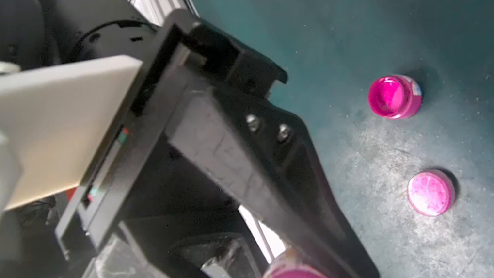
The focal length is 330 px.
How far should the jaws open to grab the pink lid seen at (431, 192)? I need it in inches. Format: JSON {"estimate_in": 1.4}
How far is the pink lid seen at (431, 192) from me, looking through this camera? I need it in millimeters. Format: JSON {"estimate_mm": 256}
